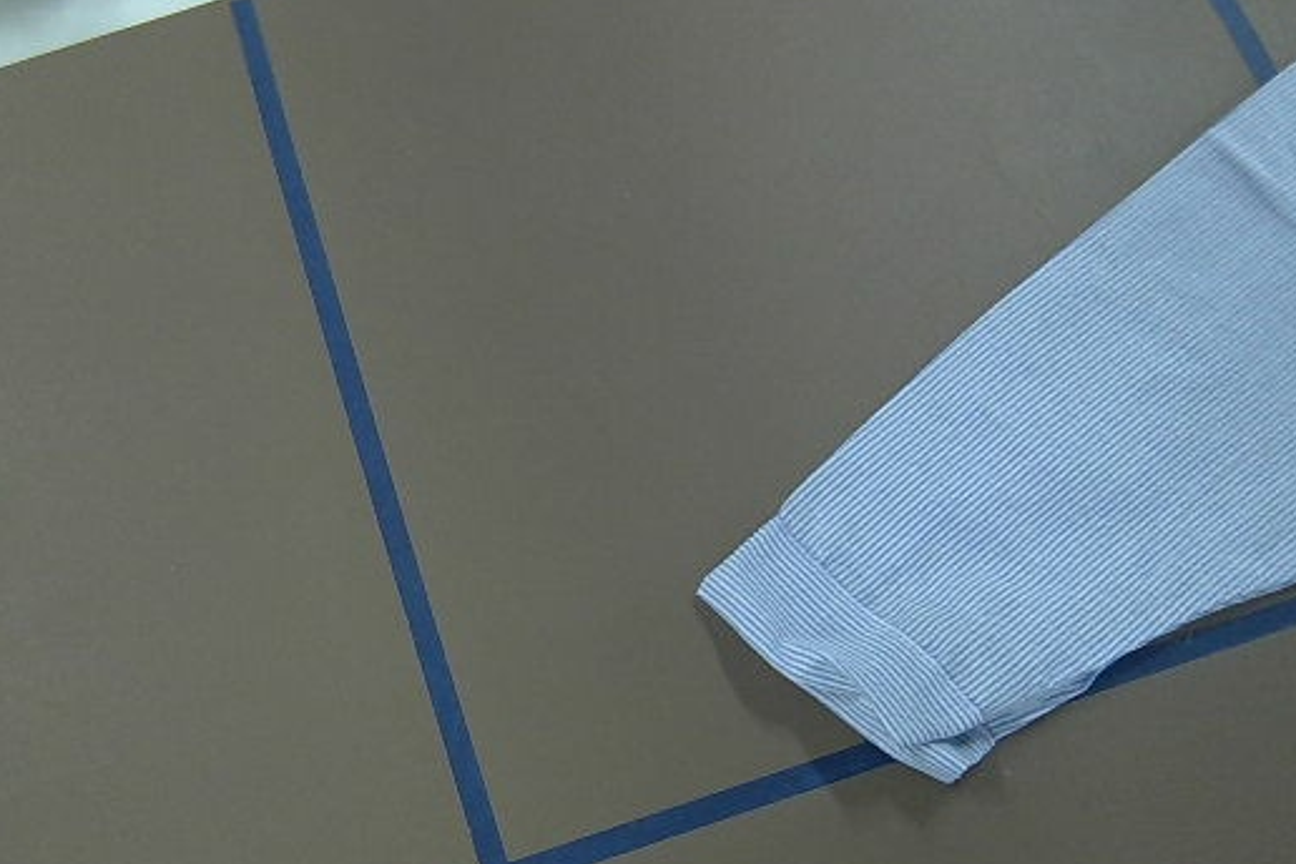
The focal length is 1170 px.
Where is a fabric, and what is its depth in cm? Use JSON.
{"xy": [1154, 440], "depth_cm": 44.8}
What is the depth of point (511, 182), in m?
0.487
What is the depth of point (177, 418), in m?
0.467
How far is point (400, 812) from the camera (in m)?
0.425
